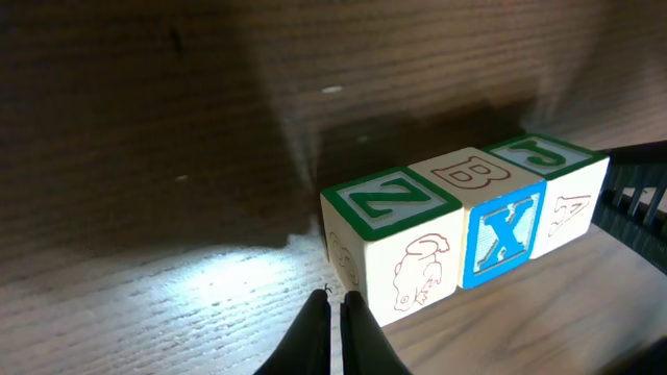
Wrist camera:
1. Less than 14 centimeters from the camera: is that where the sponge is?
I can't find the sponge in this picture.
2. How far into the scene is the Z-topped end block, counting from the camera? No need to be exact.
Looks like 8 centimeters.
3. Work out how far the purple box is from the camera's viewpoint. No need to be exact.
I can't spot any purple box.
